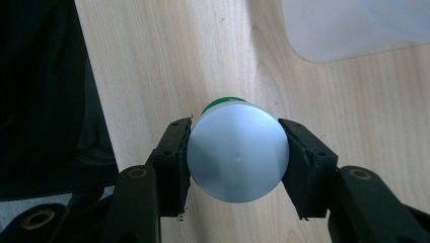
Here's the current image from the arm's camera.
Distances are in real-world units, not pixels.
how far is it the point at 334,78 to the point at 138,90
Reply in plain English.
The actual distance between the point at 334,78 and the point at 138,90 is close to 15.8 cm.
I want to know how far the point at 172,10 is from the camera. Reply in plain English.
From the lens, the point at 172,10 is about 17.2 cm away.
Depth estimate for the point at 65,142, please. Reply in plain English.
The point at 65,142 lies at roughly 27.2 cm from the camera.
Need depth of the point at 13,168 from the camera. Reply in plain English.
The point at 13,168 is at a depth of 25.5 cm.
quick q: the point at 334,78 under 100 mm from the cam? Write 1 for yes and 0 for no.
0
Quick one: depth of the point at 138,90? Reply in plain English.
Looking through the camera, the point at 138,90 is about 17.8 cm away.
